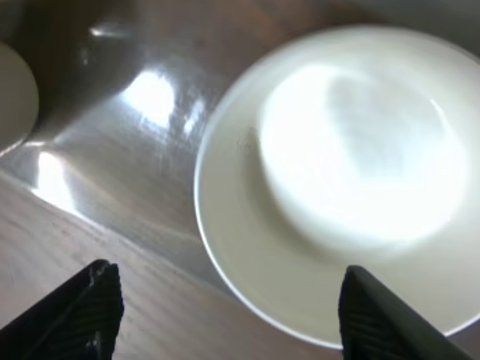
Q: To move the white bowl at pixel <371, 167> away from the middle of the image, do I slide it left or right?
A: right
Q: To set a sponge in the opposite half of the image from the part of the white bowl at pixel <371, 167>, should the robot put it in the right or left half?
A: left
